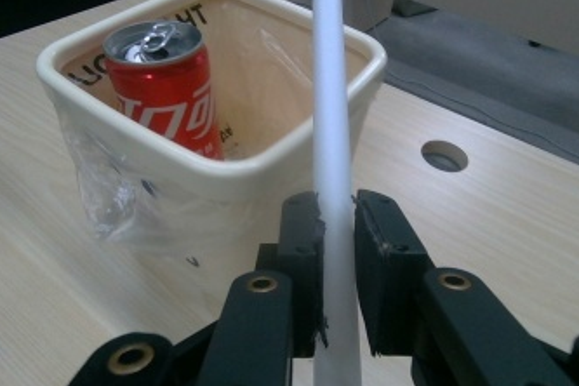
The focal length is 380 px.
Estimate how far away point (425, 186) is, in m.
0.365
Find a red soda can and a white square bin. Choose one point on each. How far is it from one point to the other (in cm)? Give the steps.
Red soda can: pixel (166, 86), depth ≈ 20.1 cm
White square bin: pixel (219, 176), depth ≈ 15.7 cm
Offset in the image plane ≈ 6.3 cm
Depth offset = 20.1 - 15.7 = 4.4 cm
Straight-line distance = sqrt(offset in the image plane^2 + depth offset^2) = sqrt(6.3^2 + 4.4^2) = 7.7 cm
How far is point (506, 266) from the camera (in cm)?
31.2
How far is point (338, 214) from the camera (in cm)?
9.8
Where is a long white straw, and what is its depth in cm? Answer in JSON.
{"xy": [332, 150], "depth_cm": 10.8}
